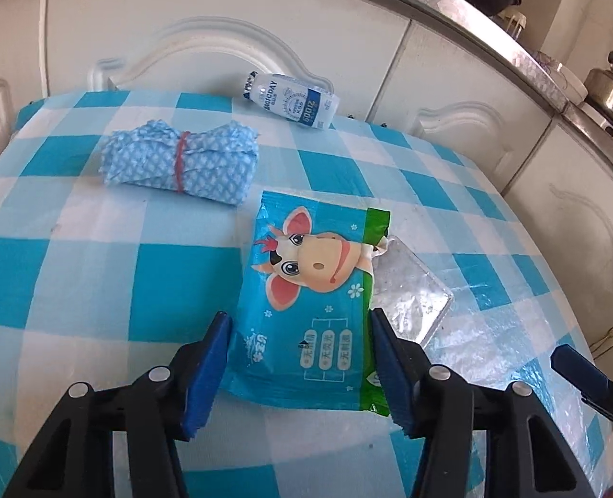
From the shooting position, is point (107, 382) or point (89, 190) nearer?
point (107, 382)

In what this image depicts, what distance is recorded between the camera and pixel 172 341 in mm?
115

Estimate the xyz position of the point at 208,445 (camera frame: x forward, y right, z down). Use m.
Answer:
(0.092, -0.038, 0.077)

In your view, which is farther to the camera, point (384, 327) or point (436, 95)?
point (436, 95)

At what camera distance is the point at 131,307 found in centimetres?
11.7

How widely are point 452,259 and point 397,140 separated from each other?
195mm

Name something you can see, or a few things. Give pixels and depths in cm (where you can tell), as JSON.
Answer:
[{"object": "small bottle", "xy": [290, 99], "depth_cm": 25.6}, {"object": "clear plastic wrapper", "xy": [414, 298]}, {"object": "checked desk", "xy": [79, 274], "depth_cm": 11.4}, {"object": "blue wipes packet", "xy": [312, 293], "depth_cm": 12.5}]

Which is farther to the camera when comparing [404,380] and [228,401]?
[228,401]

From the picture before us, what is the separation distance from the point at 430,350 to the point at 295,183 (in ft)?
0.484

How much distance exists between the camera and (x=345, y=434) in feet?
0.367

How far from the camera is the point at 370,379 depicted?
0.101 meters

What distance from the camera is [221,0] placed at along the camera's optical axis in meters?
0.200

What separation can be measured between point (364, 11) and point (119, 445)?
1.295 ft

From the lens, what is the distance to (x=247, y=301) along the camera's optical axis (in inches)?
4.79

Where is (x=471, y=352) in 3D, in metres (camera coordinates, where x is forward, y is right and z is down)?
(0.164, 0.110, 0.069)

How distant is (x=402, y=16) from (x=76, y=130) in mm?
357

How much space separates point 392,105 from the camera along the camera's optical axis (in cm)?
34.6

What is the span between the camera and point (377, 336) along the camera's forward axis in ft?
0.345
